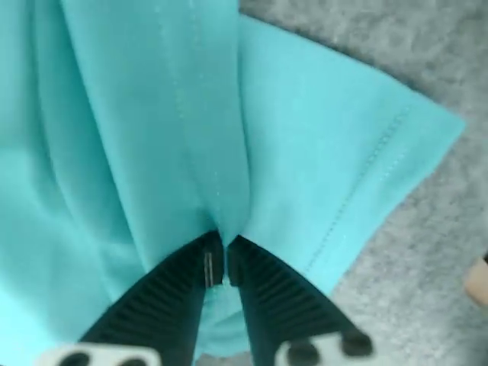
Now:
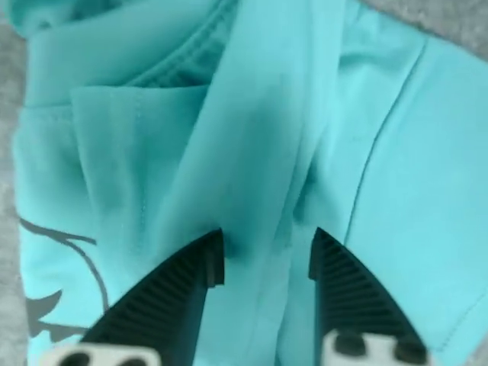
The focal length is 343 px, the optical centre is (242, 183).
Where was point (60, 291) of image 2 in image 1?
out of view
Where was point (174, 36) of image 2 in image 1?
out of view
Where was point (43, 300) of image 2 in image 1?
out of view
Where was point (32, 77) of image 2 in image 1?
out of view
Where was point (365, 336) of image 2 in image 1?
on the gripper
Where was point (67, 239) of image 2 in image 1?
out of view
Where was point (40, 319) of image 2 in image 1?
out of view
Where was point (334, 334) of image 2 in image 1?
on the gripper
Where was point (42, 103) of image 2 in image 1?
out of view
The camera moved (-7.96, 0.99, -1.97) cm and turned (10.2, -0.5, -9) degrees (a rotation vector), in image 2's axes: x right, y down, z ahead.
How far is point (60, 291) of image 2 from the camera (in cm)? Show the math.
Same point in image 1: out of view, so can't triangulate
Depth ≈ 14.0 cm
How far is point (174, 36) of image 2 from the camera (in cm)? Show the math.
Same point in image 1: out of view, so can't triangulate
Depth ≈ 10.9 cm
